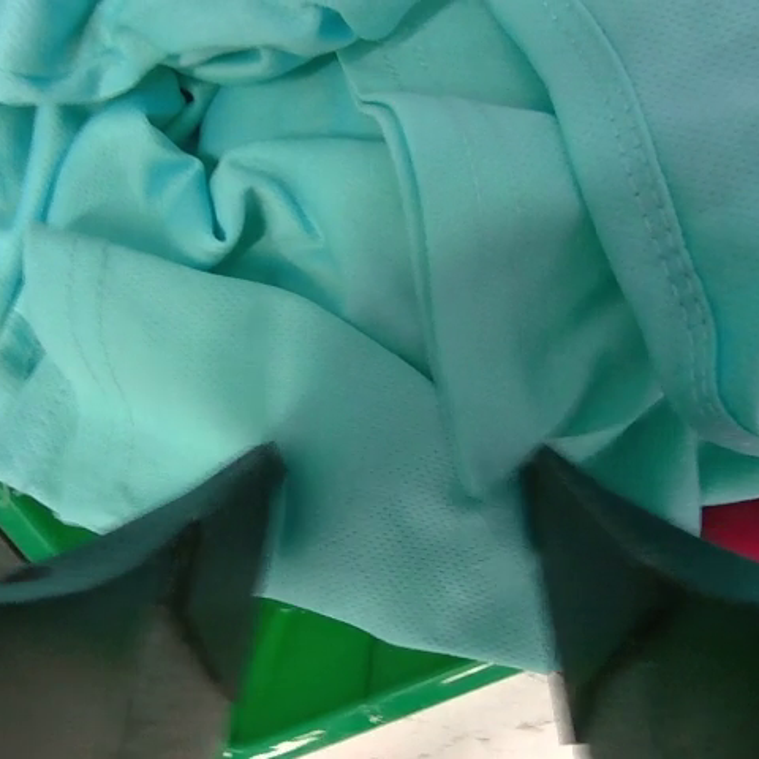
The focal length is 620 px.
Q1. Looking across the image horizontally, which side of the green plastic tray at (326, 680) are the gripper fingers on?
A1. Right.

Q2. To get the teal cloth at (404, 241) over to the green plastic tray at (326, 680), would it have to move closer to the camera or farther from the camera?
A2. Farther.

Q3. To get to the green plastic tray at (326, 680), does the teal cloth at (404, 241) need to travel up or down in the frame?
A3. Down.

